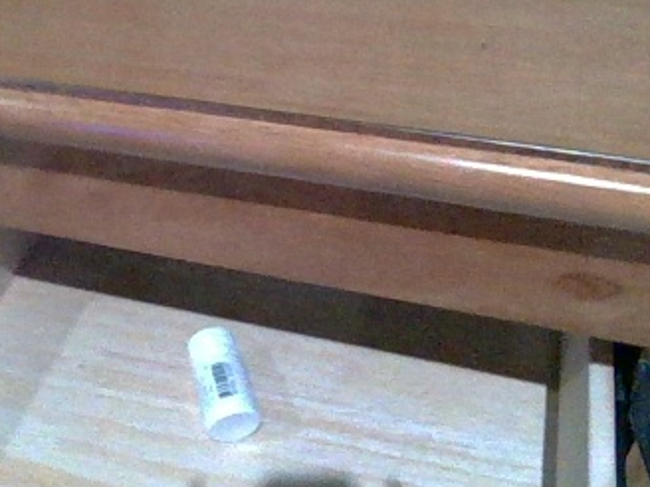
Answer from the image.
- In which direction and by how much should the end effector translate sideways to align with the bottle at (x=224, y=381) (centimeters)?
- Left by 1.8 cm.
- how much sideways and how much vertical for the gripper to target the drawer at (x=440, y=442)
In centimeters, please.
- Right by 9.3 cm, down by 23.6 cm.
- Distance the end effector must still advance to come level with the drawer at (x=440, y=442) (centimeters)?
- 21.7 cm.
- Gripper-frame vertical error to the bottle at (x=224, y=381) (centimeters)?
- Down by 21.3 cm.
